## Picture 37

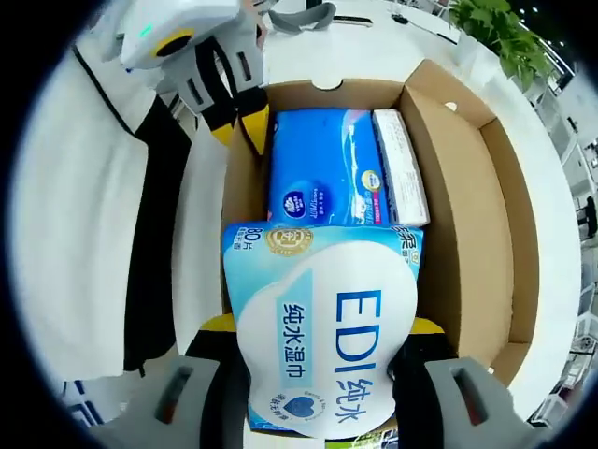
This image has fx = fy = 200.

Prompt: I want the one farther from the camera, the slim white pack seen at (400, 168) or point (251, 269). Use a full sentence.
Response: Between point (251, 269) and the slim white pack seen at (400, 168), the one that lies farther from the camera is the slim white pack seen at (400, 168).

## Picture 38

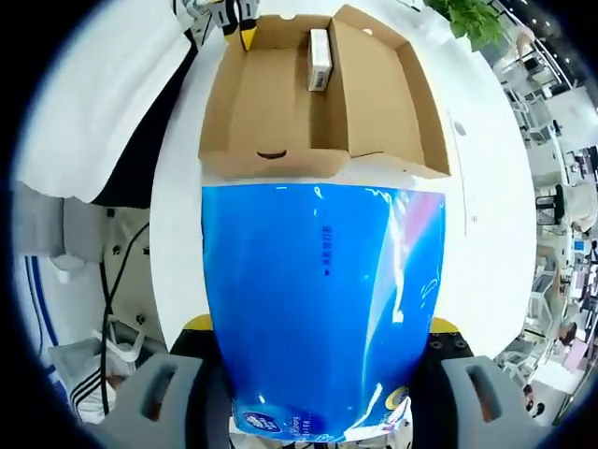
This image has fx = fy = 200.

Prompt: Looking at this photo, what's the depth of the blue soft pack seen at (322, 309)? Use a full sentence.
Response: The blue soft pack seen at (322, 309) appears at a camera distance of 6.0 centimeters.

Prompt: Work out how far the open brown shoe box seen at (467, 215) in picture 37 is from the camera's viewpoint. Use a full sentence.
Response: The open brown shoe box seen at (467, 215) in picture 37 appears at a camera distance of 11.9 centimeters.

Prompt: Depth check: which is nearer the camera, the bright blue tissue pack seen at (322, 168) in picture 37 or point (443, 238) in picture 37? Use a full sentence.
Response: The nearer to the camera, of the bright blue tissue pack seen at (322, 168) in picture 37 and point (443, 238) in picture 37, is point (443, 238) in picture 37.

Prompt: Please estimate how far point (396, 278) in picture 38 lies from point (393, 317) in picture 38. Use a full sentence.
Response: The actual distance between point (396, 278) in picture 38 and point (393, 317) in picture 38 is close to 1.5 centimeters.

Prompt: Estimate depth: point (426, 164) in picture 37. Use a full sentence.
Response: The estimated depth of point (426, 164) in picture 37 from the camera is 13.6 centimeters.

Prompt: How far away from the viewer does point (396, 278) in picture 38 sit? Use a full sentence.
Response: The z-distance from the camera to point (396, 278) in picture 38 is 6.1 centimeters.

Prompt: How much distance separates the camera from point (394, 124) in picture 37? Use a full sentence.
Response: The distance from the camera to point (394, 124) in picture 37 is 15.5 centimeters.

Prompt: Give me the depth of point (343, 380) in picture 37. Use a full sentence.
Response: The estimated depth of point (343, 380) in picture 37 from the camera is 6.5 centimeters.

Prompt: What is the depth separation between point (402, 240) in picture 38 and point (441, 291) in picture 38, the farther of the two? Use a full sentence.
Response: Relative to point (402, 240) in picture 38, point (441, 291) in picture 38 is further back by 23.8 centimeters.

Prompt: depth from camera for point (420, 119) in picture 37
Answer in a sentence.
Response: The distance from the camera to point (420, 119) in picture 37 comes out to 13.2 centimeters.

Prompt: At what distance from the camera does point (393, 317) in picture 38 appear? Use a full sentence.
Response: Point (393, 317) in picture 38 lies at roughly 6.2 centimeters from the camera.

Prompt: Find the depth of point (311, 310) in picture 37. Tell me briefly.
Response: The scene depth at point (311, 310) in picture 37 is 6.8 centimeters.

